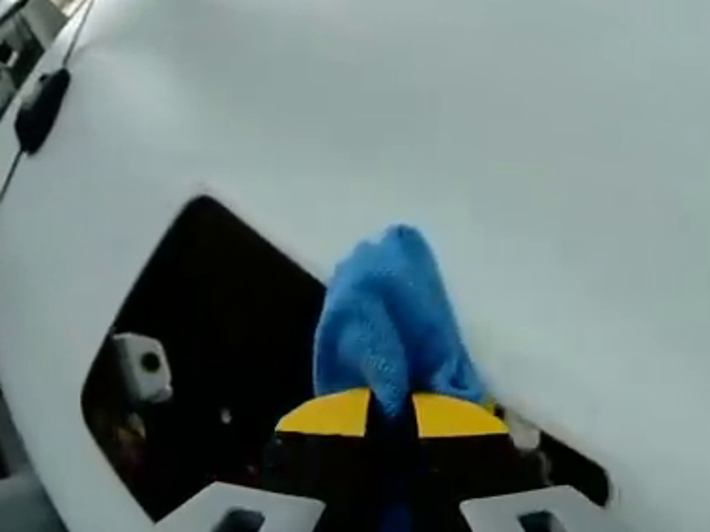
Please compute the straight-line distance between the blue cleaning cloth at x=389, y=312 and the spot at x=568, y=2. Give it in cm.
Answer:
Best guess: 18.9 centimetres.
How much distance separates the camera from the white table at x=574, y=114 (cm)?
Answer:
That's 14.3 centimetres.
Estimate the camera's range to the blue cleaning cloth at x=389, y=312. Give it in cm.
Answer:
It's 12.3 centimetres away.
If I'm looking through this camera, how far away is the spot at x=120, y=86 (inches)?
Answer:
Approximately 10.2 inches.
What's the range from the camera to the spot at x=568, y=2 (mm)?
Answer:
154 millimetres or so.
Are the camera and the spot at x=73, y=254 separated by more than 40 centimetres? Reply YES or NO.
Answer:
NO
